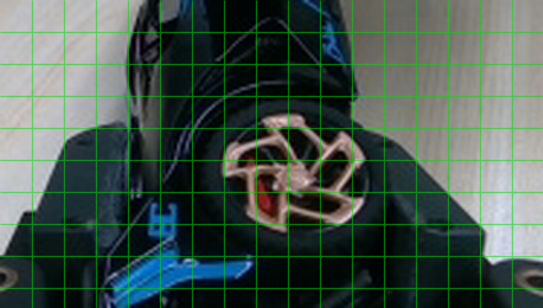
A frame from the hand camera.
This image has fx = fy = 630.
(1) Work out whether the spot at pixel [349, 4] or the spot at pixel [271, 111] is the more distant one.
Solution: spot at pixel [349, 4]
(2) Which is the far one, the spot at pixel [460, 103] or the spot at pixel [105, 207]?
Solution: spot at pixel [460, 103]
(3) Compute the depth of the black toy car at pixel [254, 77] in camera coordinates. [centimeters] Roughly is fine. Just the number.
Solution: 9
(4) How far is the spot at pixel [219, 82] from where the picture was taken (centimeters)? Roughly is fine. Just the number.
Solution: 9
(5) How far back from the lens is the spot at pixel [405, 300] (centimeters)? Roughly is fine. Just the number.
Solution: 8
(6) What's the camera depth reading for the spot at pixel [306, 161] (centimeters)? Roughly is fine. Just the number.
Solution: 8
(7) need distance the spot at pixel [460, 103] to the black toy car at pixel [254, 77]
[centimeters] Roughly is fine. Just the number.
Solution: 10
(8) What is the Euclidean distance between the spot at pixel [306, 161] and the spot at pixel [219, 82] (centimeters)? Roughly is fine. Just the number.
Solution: 2
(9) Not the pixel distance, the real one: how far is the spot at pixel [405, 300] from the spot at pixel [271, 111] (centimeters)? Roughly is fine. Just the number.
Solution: 3
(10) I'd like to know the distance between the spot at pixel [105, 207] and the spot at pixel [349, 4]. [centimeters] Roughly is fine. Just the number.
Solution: 13
